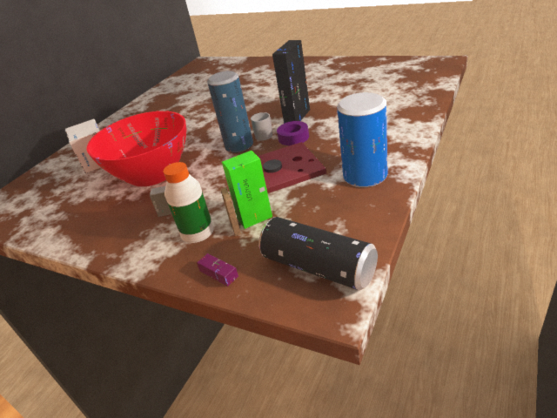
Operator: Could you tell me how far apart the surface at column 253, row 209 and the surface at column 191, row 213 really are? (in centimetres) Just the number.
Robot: 8
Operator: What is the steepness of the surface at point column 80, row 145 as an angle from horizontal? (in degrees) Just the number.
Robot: 90
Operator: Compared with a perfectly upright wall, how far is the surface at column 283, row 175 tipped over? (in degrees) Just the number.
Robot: 90
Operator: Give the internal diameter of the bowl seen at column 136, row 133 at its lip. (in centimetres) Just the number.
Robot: 16
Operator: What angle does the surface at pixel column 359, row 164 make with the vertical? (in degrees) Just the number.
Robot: 0
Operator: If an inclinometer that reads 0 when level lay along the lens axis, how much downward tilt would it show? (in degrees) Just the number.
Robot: 37
